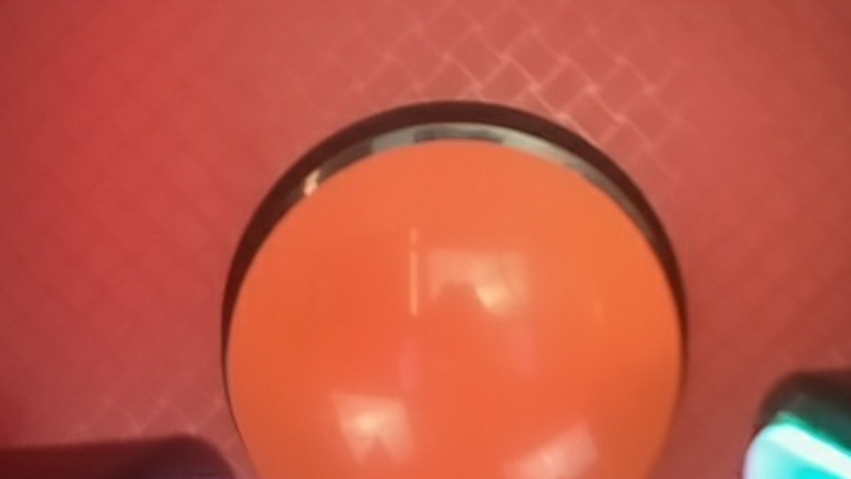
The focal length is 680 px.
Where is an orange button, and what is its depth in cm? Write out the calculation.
Position in the image: (452, 331)
Opposite edges: (225, 364), (681, 339)
Apparent size = √((681 − 225)² + (364 − 339)²) = 457 px
Actual size ≈ 7.2 cm
Depth = focal length × actual size ÷ apparent size = 680 × 7.2 ÷ 457 = 10.7 cm
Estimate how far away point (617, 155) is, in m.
0.137
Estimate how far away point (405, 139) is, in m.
0.108
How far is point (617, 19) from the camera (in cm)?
13.6
